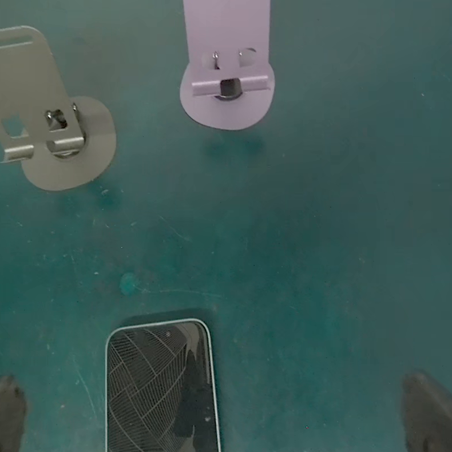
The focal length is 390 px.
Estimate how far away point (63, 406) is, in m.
0.256
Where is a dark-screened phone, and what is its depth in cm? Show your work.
Location: (163, 426)
Endpoints: (106, 426), (218, 424)
Apparent span = √((218 − 106)² + (426 − 424)²) = 112 px
Actual span ≈ 7.2 cm
Distance = focal length × actual span / apparent span = 390 × 7.2 / 112 = 25.1 cm
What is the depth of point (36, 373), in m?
0.264
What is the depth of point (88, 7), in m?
0.392
